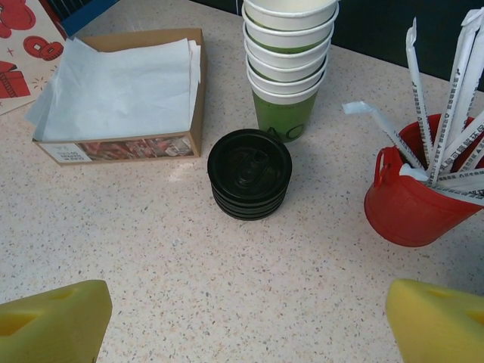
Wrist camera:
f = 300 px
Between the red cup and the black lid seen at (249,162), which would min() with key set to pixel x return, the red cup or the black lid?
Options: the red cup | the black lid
the black lid
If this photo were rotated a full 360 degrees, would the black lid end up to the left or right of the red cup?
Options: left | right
left
